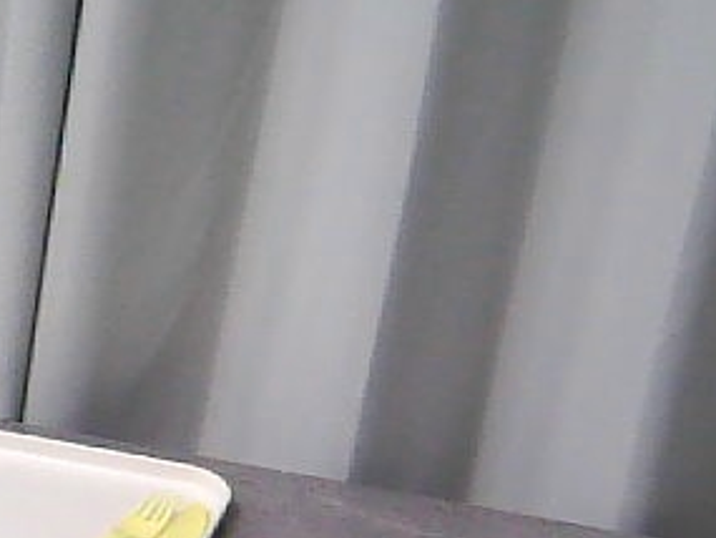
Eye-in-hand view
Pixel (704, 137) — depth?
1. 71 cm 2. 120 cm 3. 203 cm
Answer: 1.
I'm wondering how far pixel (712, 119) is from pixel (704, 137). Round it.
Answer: 1 cm
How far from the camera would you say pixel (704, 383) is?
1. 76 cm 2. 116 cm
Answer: 1.
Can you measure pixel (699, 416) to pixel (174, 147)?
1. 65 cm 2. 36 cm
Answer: 2.
